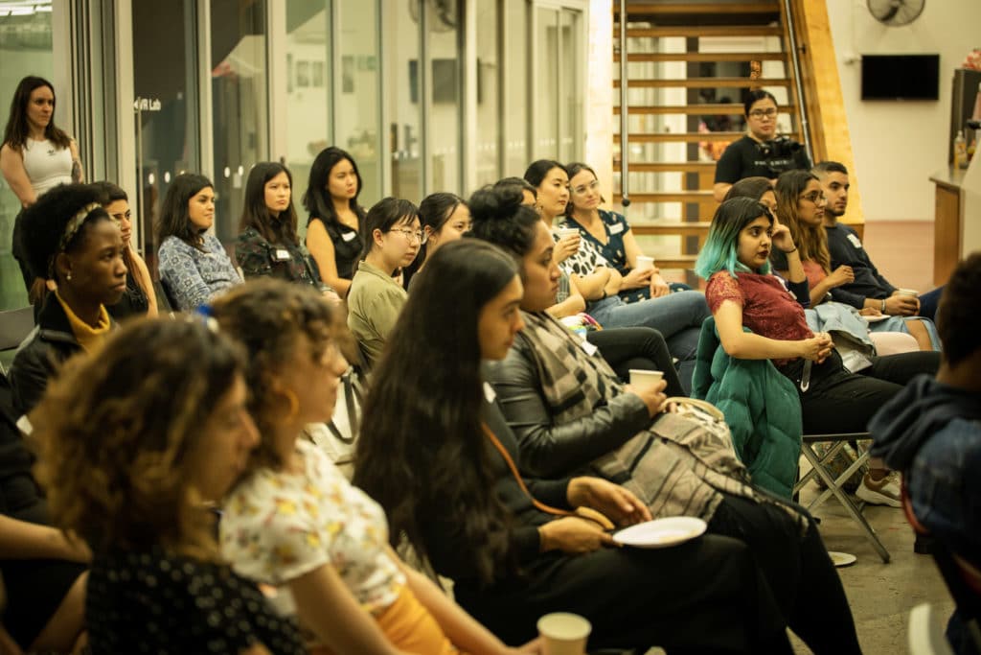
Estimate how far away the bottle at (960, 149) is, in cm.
1125.0
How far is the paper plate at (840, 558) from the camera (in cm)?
425.0
